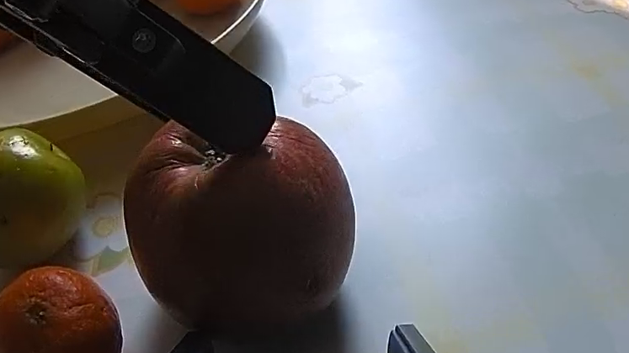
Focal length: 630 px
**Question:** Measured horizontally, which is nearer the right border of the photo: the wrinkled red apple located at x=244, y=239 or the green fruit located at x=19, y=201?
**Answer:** the wrinkled red apple

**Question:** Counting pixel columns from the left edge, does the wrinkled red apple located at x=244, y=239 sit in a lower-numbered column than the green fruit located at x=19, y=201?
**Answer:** no

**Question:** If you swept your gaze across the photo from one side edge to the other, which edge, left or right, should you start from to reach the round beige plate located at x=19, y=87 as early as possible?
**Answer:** left

